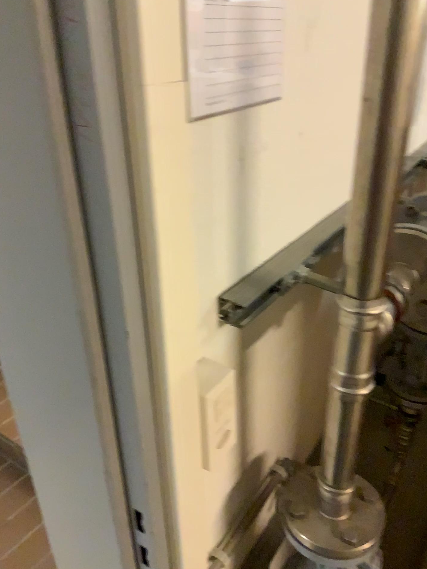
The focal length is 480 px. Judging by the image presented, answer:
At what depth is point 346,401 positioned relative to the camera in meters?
0.69

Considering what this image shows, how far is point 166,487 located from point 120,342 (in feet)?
0.77

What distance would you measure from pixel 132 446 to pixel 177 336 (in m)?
0.16

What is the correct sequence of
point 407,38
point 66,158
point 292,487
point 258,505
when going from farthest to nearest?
1. point 258,505
2. point 292,487
3. point 407,38
4. point 66,158

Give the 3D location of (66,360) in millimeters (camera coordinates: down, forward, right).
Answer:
(92, 578, -175)

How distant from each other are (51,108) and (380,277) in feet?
1.66

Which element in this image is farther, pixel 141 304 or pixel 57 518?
pixel 57 518

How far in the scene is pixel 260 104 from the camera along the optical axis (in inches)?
25.1

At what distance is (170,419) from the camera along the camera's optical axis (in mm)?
592

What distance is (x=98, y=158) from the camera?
1.44 feet

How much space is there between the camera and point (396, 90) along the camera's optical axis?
501mm

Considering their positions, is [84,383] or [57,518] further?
[57,518]

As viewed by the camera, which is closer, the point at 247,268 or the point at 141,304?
the point at 141,304

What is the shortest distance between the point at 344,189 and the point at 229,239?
0.36m

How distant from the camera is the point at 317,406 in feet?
4.26

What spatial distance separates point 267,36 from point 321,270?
43 centimetres

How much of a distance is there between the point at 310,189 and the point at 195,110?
1.34 feet

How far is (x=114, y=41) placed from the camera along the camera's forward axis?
393 mm

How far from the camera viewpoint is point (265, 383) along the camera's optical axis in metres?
0.95

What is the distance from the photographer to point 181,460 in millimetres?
636

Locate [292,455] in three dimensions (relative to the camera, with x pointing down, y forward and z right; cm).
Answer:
(43, 121, 20)

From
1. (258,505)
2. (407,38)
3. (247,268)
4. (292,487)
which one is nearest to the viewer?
(407,38)

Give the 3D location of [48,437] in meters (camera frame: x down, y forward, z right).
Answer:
(0.22, 0.69, -0.23)
